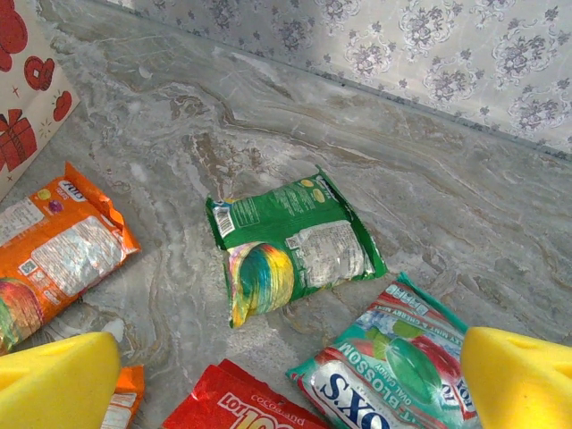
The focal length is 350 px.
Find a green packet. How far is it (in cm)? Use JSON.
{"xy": [295, 240], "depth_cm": 32.1}
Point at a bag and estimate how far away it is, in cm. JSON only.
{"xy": [38, 98], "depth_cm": 39.4}
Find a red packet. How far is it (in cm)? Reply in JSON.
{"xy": [227, 399], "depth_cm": 25.0}
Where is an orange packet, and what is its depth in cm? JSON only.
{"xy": [64, 237], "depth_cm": 32.2}
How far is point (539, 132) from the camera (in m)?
0.464
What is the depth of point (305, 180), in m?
0.375
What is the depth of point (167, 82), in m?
0.487
